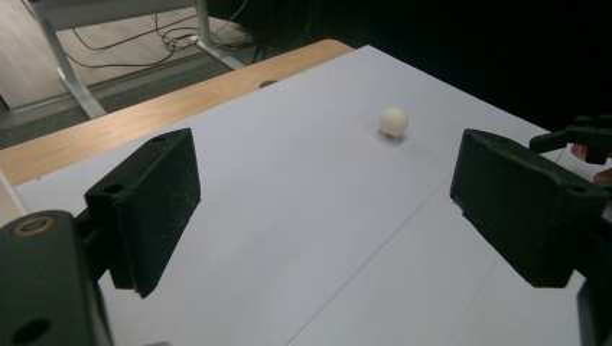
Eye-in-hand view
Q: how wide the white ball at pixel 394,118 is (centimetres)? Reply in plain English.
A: The true width of the white ball at pixel 394,118 is 3.7 cm.
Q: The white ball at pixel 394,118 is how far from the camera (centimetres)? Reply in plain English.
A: Looking through the camera, the white ball at pixel 394,118 is about 42.2 cm away.
